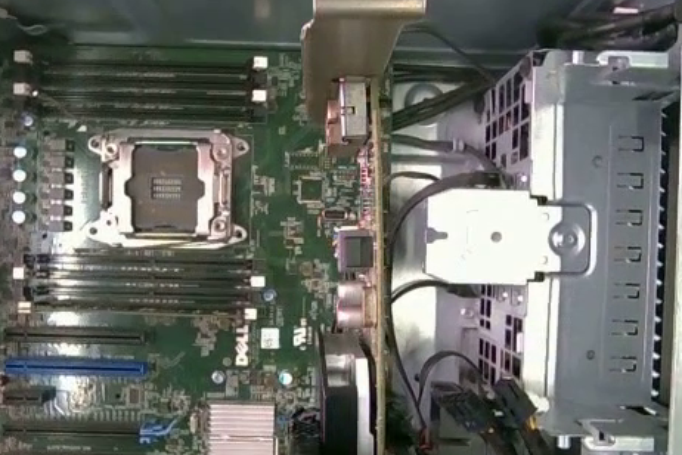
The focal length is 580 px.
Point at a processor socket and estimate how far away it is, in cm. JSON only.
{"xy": [166, 188], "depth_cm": 37.1}
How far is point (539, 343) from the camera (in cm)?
30.0
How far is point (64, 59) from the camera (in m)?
0.368
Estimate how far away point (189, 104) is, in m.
0.371
